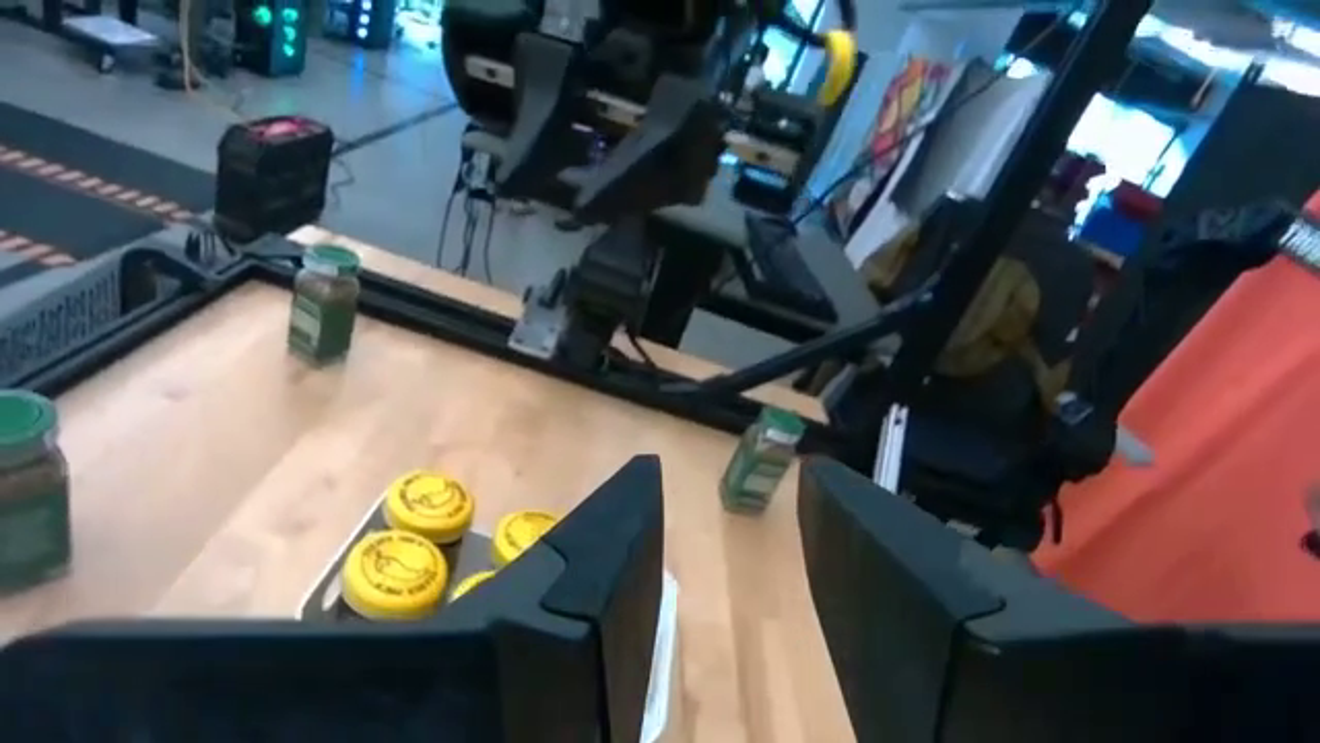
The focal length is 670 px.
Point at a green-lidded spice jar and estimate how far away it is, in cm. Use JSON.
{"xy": [326, 287], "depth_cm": 59.1}
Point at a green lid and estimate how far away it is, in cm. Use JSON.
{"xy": [29, 415], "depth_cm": 33.6}
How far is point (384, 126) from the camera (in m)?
4.27
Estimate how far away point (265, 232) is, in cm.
256.8
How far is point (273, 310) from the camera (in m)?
0.68
